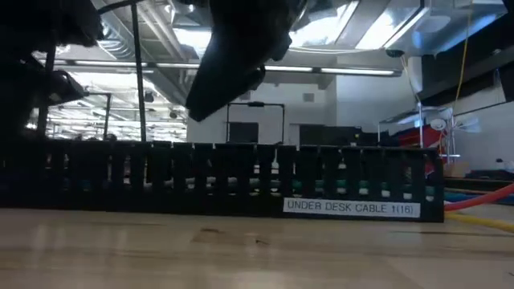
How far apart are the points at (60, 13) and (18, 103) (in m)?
0.09
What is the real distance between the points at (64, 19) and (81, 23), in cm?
1.3
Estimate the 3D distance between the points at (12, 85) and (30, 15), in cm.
6.5
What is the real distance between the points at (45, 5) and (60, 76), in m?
0.10
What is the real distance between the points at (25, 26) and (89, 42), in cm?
4.9
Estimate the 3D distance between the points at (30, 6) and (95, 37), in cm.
5.6
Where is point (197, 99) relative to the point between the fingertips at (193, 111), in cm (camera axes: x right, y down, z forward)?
0.7, -0.6, -1.8
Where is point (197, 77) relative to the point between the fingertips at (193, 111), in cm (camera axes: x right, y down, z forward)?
0.8, -2.1, -2.0
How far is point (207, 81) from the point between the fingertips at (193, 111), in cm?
3.1
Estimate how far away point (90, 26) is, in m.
0.25
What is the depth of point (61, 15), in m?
0.23
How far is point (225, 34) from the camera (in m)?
0.19
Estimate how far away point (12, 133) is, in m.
0.22
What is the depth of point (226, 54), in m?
0.19
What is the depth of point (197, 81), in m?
0.19
